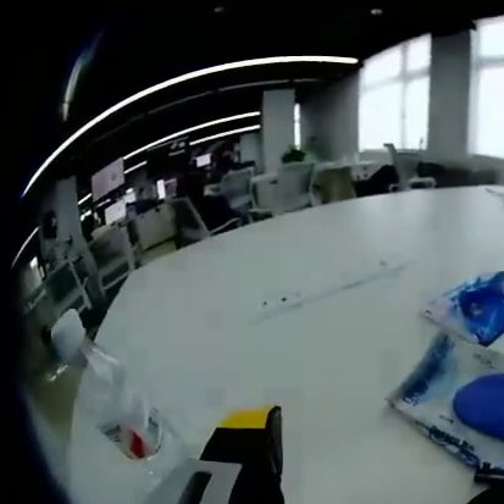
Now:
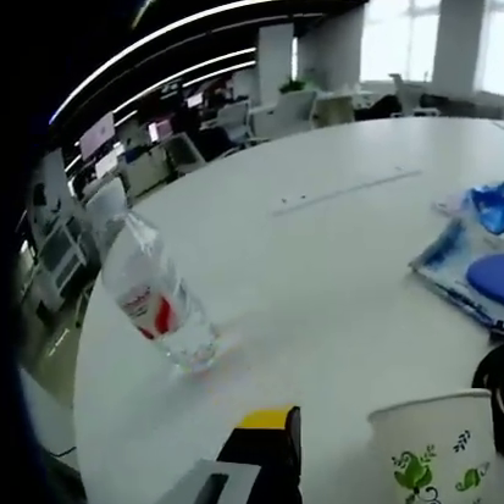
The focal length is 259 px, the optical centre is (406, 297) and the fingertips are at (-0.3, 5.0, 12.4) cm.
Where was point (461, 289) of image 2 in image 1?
[445, 425]
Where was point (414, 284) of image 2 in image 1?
[392, 421]
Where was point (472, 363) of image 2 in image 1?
out of view
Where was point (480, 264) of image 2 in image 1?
[468, 390]
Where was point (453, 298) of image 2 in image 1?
[435, 437]
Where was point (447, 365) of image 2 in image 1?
out of view
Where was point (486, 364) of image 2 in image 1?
out of view
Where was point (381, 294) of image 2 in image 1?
[357, 432]
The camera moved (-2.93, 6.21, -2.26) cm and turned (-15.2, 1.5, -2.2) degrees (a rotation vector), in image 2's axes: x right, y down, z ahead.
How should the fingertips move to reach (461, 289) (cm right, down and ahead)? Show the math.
In image 1: (445, 425)
Lens distortion: too large to triangulate
Depth by eye ≈ 24.6 cm
Right of the camera = (x − centre x) × depth / focal length = (461 − 406) × 24.6 / 259 = 5.2 cm
Down from the camera = (y − centre y) × depth / focal length = (289 − 297) × 24.6 / 259 = -0.8 cm
Offset = (right, down, depth) − fingertips = (5.2, -0.8, 24.6) − (-0.3, 5.0, 12.4) = (5.5, -5.8, 12.2) cm
Between the fingers? no
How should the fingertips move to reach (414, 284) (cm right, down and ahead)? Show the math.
In image 1: (392, 421)
Lens distortion: too large to triangulate
Depth by eye ≈ 25.9 cm
Right of the camera = (x − centre x) × depth / focal length = (414 − 406) × 25.9 / 259 = 0.8 cm
Down from the camera = (y − centre y) × depth / focal length = (284 − 297) × 25.9 / 259 = -1.3 cm
Offset = (right, down, depth) − fingertips = (0.8, -1.3, 25.9) − (-0.3, 5.0, 12.4) = (1.1, -6.3, 13.5) cm
Between the fingers? no
